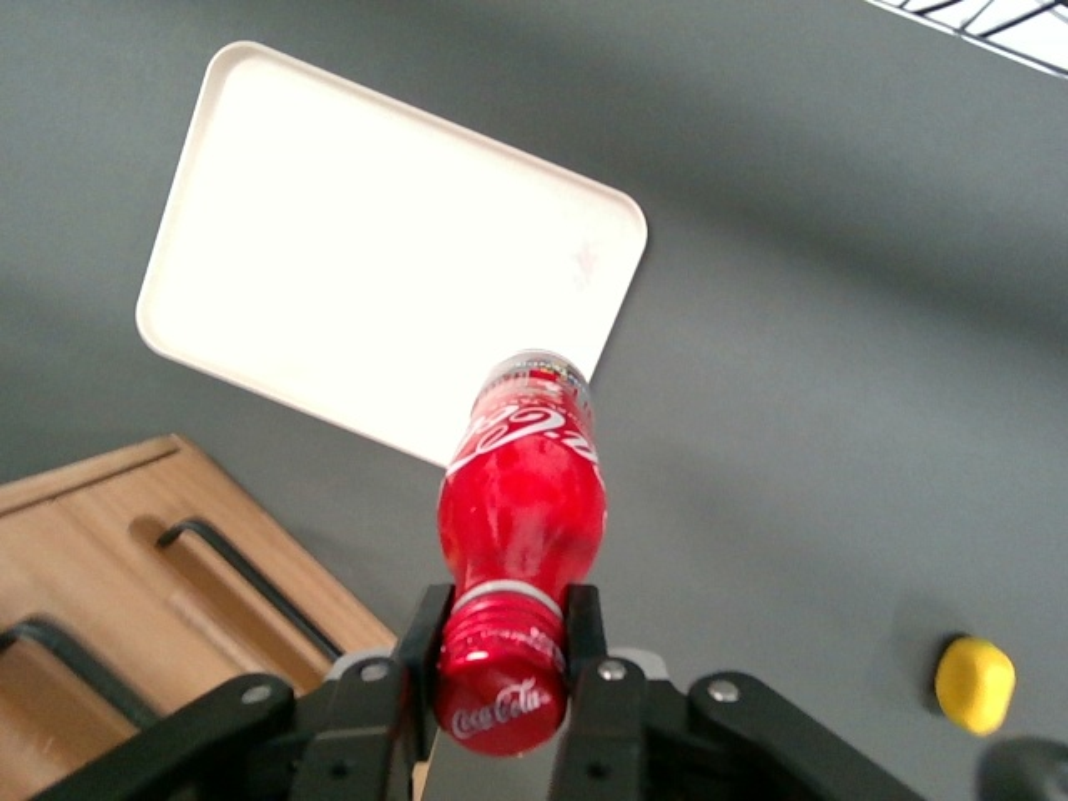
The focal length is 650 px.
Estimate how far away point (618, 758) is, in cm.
7.9
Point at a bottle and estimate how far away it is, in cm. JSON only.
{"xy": [519, 484], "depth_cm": 16.7}
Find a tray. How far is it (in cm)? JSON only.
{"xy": [359, 242], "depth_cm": 53.8}
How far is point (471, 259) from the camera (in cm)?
54.0
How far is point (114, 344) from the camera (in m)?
0.556
